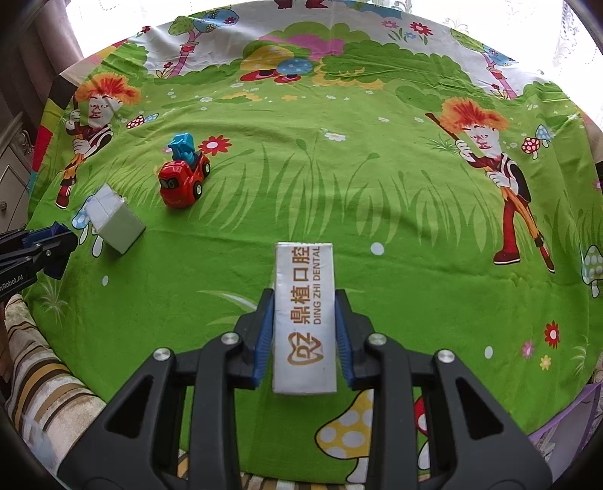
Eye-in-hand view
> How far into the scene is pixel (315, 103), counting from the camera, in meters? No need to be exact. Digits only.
0.25
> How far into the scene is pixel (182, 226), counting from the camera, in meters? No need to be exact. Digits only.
0.17
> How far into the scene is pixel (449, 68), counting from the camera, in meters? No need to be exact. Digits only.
0.25
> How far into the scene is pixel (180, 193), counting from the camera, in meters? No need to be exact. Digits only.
0.17
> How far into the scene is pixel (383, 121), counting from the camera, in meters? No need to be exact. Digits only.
0.23
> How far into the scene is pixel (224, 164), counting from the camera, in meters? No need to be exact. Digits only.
0.20
